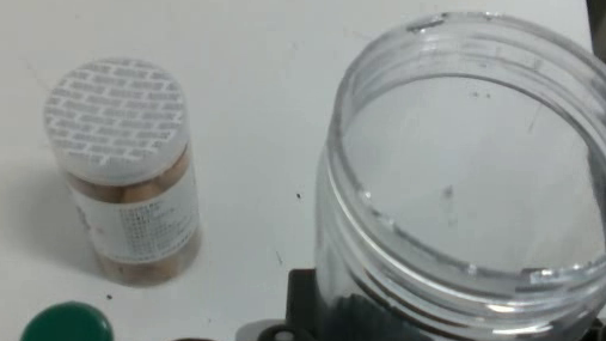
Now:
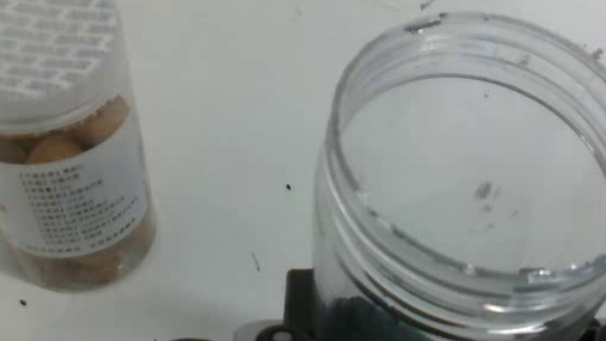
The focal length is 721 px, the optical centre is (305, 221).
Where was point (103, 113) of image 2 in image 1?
[176, 165]
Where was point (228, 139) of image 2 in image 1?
[249, 159]
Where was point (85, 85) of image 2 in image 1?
[167, 149]
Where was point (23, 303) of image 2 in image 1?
[109, 297]
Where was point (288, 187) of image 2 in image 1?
[298, 195]
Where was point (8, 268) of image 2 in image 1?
[93, 271]
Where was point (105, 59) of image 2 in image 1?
[179, 129]
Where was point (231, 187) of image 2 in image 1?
[255, 198]
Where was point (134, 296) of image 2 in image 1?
[190, 287]
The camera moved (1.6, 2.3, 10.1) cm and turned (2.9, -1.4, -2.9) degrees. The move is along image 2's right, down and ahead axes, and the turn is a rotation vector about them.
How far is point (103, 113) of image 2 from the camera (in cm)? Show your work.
Same point in image 1: (176, 165)
Lens distortion: small
Without the rotation = (176, 165) rotated by (-2.9, 1.4, 2.9) degrees = (196, 196)
Parallax in x = 196 - 103 = 93 px
Pixels from centre = 196 - 305 = -109 px
Depth = (focal length * move right - pixels from centre * move ahead) / parallax = (721 * 1.6 - (-109) * 10.1) / 93 = (1153.6 - (-1100.9)) / 93 = 2254.5 / 93 = 24.2 cm
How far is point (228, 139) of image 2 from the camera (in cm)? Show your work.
Same point in image 1: (249, 159)
Lens distortion: small
Without the rotation = (249, 159) rotated by (-2.9, 1.4, 2.9) degrees = (269, 193)
Parallax in y = 193 - 139 = 54 px
Pixels from centre = 193 - 221 = -28 px
Depth = (focal length * move down - pixels from centre * move ahead) / parallax = (721 * 2.3 - (-28) * 10.1) / 54 = (1658.3 - (-282.8)) / 54 = 1941.1 / 54 = 35.9 cm
